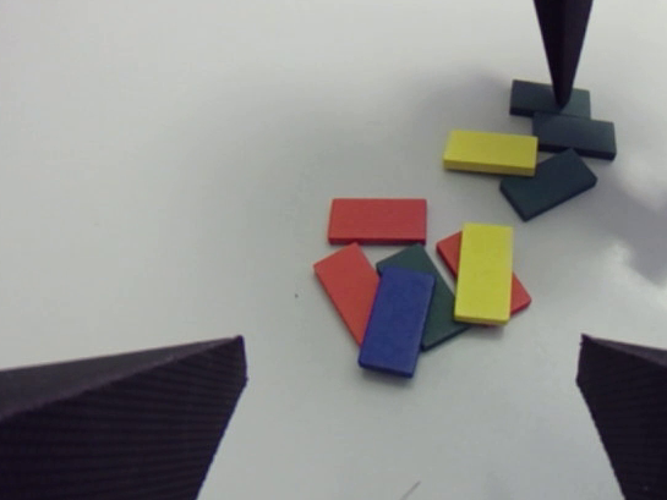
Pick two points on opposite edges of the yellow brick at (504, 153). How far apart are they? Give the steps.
Physical size: about 4.3 cm
Edges: (445, 149), (536, 156)
Size in the image = sqrt((536 - 445)^2 + (156 - 149)^2) = 91 px
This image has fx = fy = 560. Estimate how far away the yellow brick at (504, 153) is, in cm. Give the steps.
Distance from the camera = focal length * physical size / size in the image = 560 * 4.3 / 91 = 26.5 cm
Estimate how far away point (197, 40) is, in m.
0.32
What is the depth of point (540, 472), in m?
0.18
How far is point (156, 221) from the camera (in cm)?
24.7
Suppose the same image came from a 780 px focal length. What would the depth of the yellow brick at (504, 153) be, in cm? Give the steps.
Distance from the camera = focal length * physical size / size in the image = 780 * 4.3 / 91 = 36.9 cm
